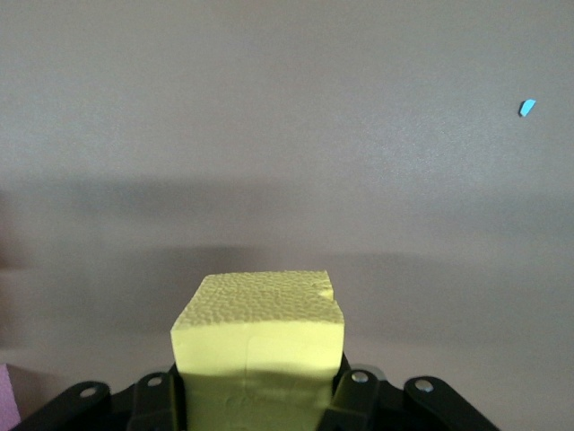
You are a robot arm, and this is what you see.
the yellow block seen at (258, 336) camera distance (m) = 0.113
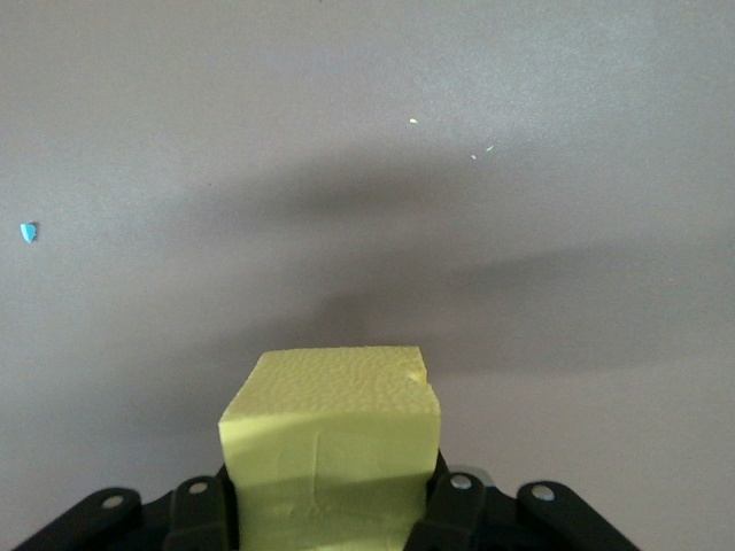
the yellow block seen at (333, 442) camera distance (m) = 0.113
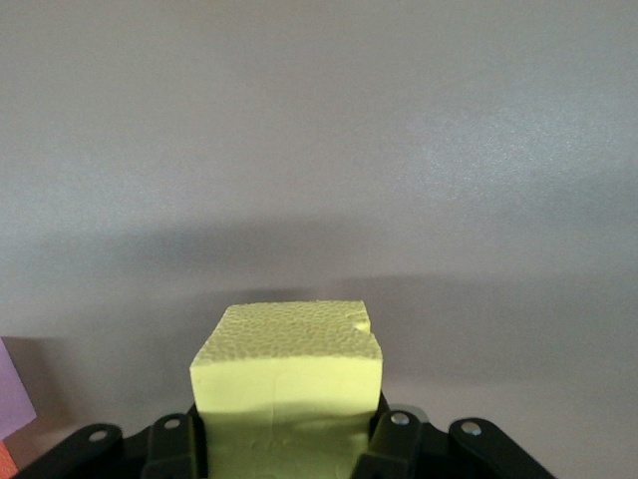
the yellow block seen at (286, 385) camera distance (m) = 0.115
